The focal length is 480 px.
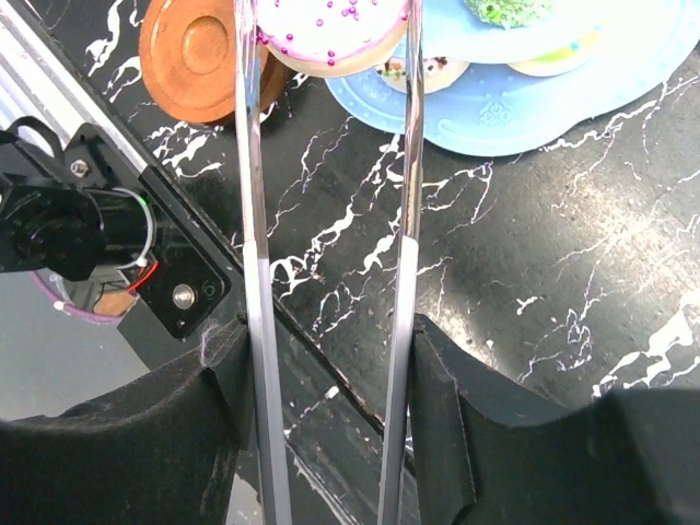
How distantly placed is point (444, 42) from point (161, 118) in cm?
26.6

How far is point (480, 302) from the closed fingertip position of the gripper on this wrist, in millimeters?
189

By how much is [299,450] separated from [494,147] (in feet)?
0.858

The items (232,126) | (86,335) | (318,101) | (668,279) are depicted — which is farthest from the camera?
(86,335)

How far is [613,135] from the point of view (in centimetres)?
28.3

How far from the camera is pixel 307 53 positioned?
167mm

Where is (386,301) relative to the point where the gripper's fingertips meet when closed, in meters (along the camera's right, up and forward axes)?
(0.031, -0.008, 0.186)

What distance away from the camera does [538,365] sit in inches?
11.95

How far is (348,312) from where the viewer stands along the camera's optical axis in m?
0.345

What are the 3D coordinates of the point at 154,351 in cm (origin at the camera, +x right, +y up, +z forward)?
(-16.7, -7.6, 40.6)

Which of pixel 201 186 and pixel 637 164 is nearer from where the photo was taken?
pixel 637 164

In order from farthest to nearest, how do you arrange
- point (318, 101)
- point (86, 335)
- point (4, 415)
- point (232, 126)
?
point (4, 415) > point (86, 335) > point (232, 126) > point (318, 101)

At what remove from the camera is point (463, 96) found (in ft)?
0.984

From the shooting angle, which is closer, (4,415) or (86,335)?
(86,335)

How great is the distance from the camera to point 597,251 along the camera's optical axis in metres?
0.289

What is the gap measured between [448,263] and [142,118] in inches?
10.97

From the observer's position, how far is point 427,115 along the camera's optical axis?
0.302 meters

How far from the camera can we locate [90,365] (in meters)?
0.432

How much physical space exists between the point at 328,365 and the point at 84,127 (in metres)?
0.294

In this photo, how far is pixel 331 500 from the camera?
0.358 meters

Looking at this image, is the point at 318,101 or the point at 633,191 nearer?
the point at 633,191

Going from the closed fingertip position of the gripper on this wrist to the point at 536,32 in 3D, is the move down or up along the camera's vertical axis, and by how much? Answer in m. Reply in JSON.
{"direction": "up", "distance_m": 0.116}

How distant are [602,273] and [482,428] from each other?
0.270 metres

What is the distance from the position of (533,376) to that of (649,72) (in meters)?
0.191

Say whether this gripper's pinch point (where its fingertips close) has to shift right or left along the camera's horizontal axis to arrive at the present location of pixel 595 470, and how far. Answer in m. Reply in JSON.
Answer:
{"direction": "right", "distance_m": 0.025}

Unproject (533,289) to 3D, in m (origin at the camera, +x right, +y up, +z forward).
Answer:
(0.118, -0.017, 0.302)

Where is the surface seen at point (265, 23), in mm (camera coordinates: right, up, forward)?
(-30, 84, 167)
